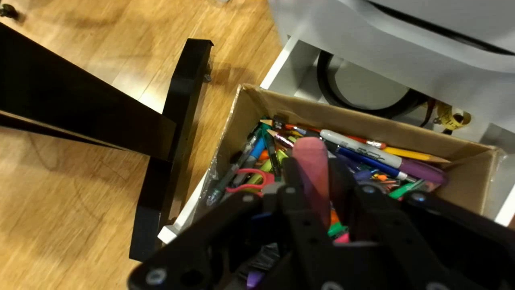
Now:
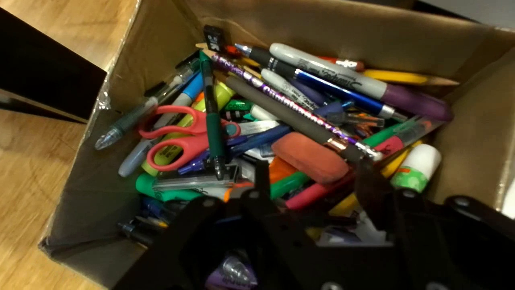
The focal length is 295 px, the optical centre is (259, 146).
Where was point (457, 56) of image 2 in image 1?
[448, 150]
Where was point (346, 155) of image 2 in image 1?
hidden
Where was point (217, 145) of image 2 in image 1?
hidden
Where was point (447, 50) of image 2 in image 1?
[442, 147]
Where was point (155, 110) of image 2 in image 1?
[236, 172]
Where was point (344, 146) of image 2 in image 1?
hidden
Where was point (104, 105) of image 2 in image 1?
[214, 177]
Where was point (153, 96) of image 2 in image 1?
[236, 163]
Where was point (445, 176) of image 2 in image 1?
hidden
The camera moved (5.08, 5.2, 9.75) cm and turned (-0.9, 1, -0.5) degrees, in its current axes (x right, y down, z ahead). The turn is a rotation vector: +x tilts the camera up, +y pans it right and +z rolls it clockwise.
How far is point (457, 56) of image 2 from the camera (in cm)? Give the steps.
Match in image 1: (448, 150)
Lens distortion: small
Without the rotation = (448, 150) rotated by (0.9, -1, 0.5) degrees = (441, 147)
Disparity in y = 147 - 56 = 91 px
Pixels from centre = 147 - 146 = 1 px
Depth = (focal length * move down - pixels from centre * move ahead) / disparity = (295 * 5.2 - 1 * 9.75) / 91 = (1534 - 9.75) / 91 = 1524.25 / 91 = 16.8 cm
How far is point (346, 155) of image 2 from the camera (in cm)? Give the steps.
Match in image 1: hidden, so can't triangulate
Depth by eye ~ 19.2 cm
